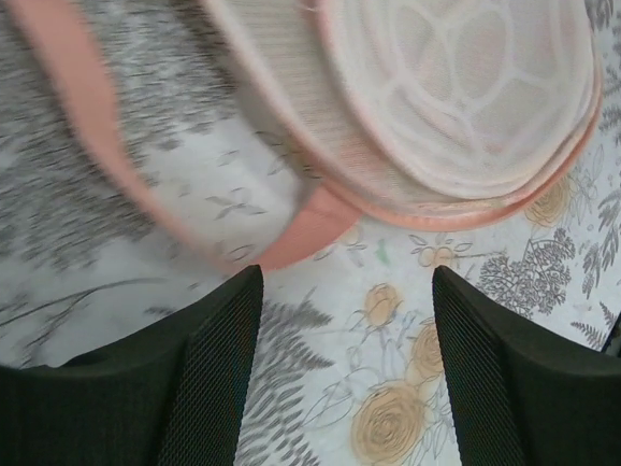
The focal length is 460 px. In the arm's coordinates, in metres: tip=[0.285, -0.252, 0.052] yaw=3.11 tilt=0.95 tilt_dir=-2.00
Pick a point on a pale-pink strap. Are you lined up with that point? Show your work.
Pale-pink strap: at (54, 27)
Spot straight below the gripper: (302, 257)
Gap right in the image ≈ -0.083 m
Gap up in the image ≈ 0.075 m
Image right, in the arm's axes = (cos(yaw), sin(yaw)) = (cos(3.11), sin(3.11)) = (-1.000, 0.032)
Image up, in the arm's axes = (-sin(yaw), cos(yaw)) = (-0.032, -1.000)
Move = gap right · image right + gap up · image up = -0.083 · (-1.000, 0.032) + 0.075 · (-0.032, -1.000) = (0.081, -0.078) m
New position = tip + move = (0.285, -0.252) + (0.081, -0.078) = (0.366, -0.330) m
Distance to move = √(0.081² + (-0.078)²) = 0.112 m
Lined up (within 0.02 m)? 0.112 ≥ 0.02, so no
